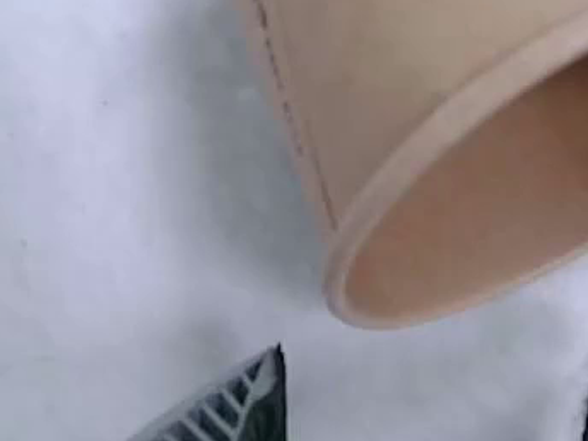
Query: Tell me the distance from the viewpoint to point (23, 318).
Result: 6 inches
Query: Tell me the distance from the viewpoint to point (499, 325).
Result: 6 inches
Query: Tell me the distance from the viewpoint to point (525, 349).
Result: 6 inches
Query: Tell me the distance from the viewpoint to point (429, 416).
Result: 6 inches
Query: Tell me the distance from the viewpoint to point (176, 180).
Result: 6 inches
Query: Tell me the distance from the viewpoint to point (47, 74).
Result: 7 inches
